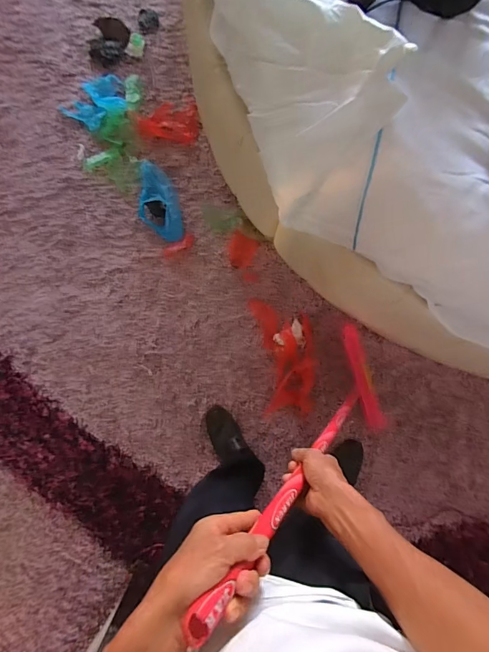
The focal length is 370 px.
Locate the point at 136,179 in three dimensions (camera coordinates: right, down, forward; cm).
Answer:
(-34.3, -46.9, 117.8)

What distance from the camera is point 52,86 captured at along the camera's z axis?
120.8 cm

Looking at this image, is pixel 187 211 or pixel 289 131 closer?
pixel 289 131

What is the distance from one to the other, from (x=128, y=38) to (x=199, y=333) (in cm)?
99.3

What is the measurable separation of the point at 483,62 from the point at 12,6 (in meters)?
1.42

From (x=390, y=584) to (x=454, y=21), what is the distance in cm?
93.7

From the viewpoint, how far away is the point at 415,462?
1.16 metres

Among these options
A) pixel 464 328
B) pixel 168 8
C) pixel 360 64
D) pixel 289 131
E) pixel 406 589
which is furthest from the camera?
pixel 168 8

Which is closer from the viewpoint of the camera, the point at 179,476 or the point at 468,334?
the point at 468,334

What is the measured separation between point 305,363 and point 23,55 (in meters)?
1.34

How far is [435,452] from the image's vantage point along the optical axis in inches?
45.94

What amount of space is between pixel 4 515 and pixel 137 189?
107.9cm

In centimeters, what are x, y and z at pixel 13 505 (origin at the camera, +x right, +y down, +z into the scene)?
(-70.0, 54.5, 111.8)

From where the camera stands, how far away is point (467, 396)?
1.19 meters

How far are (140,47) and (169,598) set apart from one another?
148.8 centimetres

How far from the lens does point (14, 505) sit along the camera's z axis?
3.665 ft

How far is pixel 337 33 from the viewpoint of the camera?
0.64 m

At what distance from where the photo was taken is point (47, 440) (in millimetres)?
1130

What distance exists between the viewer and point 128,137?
1.19 m

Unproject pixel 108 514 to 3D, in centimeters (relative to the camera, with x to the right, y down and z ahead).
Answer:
(-41.4, 57.3, 112.1)

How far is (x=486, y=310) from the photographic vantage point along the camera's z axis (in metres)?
0.77

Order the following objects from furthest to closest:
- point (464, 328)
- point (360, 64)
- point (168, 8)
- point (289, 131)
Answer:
point (168, 8) > point (464, 328) > point (289, 131) > point (360, 64)

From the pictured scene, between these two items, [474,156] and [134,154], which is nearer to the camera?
[474,156]
